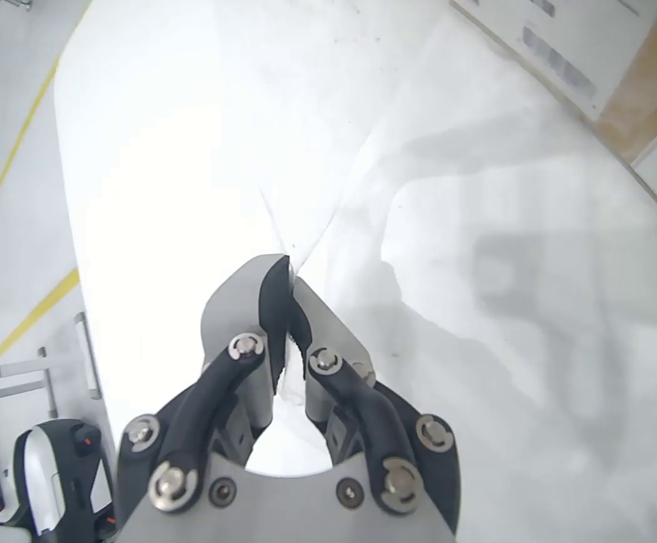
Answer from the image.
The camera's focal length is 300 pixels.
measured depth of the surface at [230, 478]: 5.7 cm
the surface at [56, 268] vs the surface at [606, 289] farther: the surface at [56, 268]
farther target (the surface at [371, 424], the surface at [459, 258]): the surface at [459, 258]
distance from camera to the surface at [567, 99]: 12.1 cm
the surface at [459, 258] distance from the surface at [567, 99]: 7.2 cm
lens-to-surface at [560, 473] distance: 12.0 cm
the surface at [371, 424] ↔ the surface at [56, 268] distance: 228.0 cm
